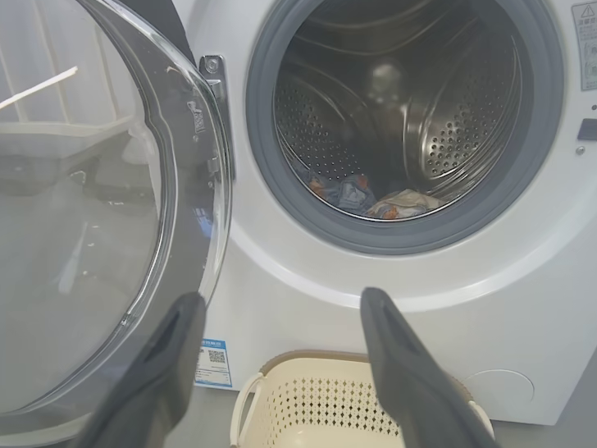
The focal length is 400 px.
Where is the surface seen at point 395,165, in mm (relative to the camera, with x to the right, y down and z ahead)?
(178, -106, 740)

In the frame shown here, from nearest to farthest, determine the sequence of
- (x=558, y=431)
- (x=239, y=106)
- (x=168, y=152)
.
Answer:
(x=168, y=152), (x=239, y=106), (x=558, y=431)

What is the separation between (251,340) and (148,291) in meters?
0.26

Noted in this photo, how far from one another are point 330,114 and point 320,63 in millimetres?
89

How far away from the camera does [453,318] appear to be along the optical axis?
503mm

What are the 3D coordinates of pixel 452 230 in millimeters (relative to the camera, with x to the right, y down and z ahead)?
(179, 8, 471)

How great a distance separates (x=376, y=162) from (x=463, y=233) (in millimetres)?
314

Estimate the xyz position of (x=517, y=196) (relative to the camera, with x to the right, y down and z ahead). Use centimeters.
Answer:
(23.8, -3.0, 43.8)

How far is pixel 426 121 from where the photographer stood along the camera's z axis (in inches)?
26.82

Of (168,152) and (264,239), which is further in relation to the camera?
(264,239)

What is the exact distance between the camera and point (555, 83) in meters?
0.38

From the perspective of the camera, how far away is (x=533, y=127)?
15.81 inches

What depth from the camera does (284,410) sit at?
56.7cm

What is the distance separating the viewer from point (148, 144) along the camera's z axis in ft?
1.02

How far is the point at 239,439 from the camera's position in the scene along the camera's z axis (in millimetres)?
449

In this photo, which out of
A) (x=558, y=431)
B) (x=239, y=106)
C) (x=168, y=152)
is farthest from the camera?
(x=558, y=431)

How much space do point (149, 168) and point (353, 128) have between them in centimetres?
48.9

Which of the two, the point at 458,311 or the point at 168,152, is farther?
the point at 458,311

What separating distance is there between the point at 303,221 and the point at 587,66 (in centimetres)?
32.2

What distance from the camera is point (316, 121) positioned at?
2.370 feet

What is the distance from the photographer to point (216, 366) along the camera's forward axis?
619 mm

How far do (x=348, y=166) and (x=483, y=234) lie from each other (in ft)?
1.09

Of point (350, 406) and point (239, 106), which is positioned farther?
point (350, 406)
